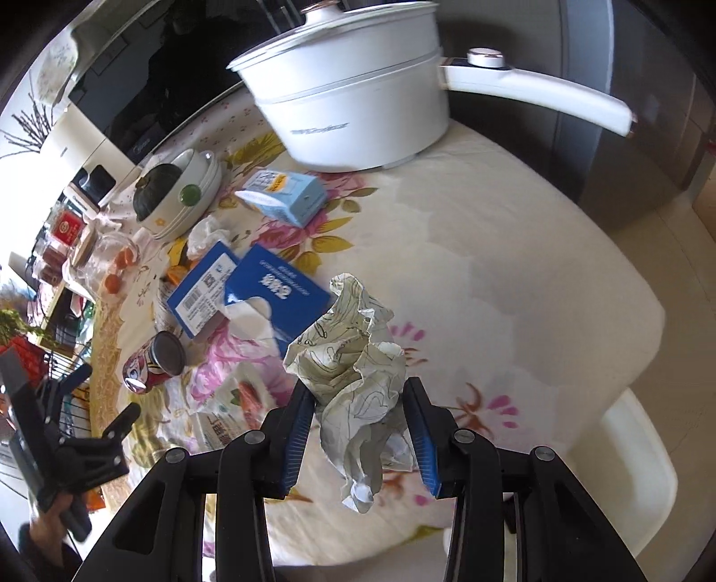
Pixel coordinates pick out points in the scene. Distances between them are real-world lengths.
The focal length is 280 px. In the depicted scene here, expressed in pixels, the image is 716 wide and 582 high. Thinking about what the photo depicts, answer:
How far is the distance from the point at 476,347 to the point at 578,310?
0.089 meters

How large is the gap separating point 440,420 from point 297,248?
0.224 m

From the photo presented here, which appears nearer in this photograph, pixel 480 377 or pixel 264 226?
pixel 480 377

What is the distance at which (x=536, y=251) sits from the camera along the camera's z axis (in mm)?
188

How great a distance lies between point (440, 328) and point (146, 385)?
0.293 metres

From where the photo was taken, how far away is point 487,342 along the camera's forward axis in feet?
0.576

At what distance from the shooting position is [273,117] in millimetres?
225

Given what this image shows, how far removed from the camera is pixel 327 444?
101 mm

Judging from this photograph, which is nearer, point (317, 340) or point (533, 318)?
point (317, 340)

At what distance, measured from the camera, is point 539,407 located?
146 millimetres

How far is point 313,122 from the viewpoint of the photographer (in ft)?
0.696

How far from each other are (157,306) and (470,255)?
1.109 ft

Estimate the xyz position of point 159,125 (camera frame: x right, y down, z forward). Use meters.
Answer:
(-0.332, -0.314, 0.283)

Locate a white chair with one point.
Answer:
(636, 470)

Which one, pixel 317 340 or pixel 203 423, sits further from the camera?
pixel 203 423

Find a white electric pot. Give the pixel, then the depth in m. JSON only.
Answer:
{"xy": [358, 103], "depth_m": 0.191}

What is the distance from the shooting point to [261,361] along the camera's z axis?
0.738 ft

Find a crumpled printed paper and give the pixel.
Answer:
(354,358)

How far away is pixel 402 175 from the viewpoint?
0.862 ft

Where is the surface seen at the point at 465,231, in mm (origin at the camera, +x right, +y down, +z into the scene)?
(90, -71, 215)
